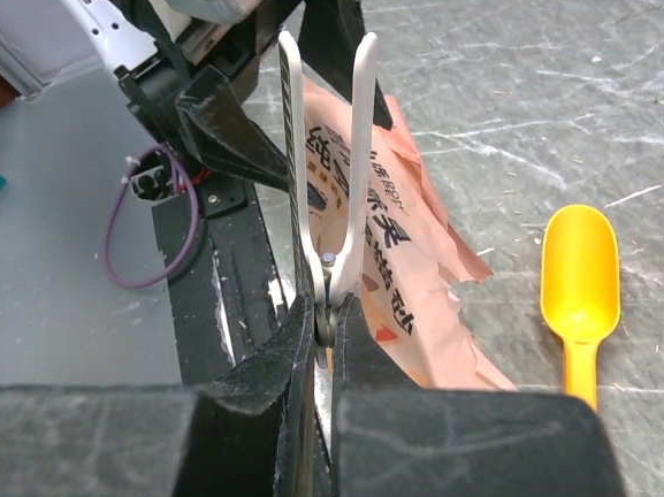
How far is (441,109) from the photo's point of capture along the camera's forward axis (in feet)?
1.756

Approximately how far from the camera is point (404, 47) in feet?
1.955

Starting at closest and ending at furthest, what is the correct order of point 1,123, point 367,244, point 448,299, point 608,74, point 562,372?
point 448,299 → point 367,244 → point 562,372 → point 608,74 → point 1,123

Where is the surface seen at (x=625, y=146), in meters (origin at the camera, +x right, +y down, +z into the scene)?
(0.309, -0.107, 0.462)

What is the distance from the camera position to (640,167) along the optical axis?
0.448 meters

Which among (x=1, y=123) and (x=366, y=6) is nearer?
(x=366, y=6)

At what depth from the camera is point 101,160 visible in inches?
24.14

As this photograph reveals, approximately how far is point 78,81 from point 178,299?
17.61 inches

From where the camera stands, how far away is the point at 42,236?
573mm

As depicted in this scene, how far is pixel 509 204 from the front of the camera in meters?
0.461

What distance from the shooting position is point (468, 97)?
53.6cm

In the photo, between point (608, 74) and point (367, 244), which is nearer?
point (367, 244)

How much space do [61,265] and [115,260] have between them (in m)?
0.074

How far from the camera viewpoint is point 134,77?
435 millimetres

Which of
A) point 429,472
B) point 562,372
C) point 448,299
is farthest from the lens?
point 562,372

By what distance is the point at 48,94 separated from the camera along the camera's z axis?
27.79 inches

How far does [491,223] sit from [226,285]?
284 mm

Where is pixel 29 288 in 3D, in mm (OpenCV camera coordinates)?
(-358, 47, 540)

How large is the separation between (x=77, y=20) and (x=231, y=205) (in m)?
0.226

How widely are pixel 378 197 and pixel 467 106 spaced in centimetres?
30.3

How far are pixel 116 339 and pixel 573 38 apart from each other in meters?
0.637

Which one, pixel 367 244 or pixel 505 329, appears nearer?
pixel 367 244

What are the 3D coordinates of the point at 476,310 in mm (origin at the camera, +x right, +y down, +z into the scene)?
(136, 58, 418)
